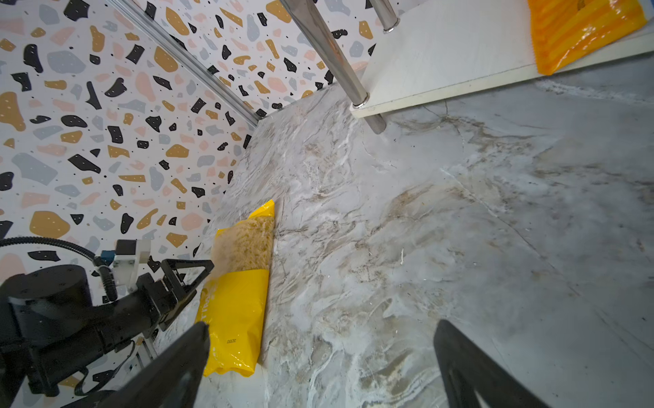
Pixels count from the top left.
Should the end effector go left or right so it's aligned with the yellow bag seen at (235, 291)?
Hmm, left.

How far does the TCP still need to travel forward to reach the level of the yellow bag seen at (235, 291), in millimeters?
The yellow bag seen at (235, 291): 230 millimeters.

